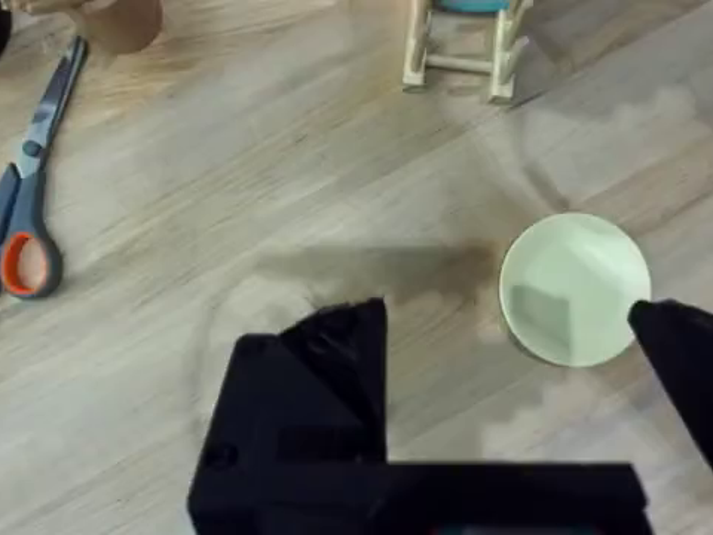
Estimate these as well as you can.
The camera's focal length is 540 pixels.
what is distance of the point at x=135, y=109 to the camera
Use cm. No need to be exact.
42 centimetres
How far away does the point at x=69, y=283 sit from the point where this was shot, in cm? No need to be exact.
41 centimetres
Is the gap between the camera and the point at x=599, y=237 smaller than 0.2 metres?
no
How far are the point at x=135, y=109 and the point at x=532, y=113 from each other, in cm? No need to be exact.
30 centimetres
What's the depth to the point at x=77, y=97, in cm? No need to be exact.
42 centimetres
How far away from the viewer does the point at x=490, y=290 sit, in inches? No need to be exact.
16 inches
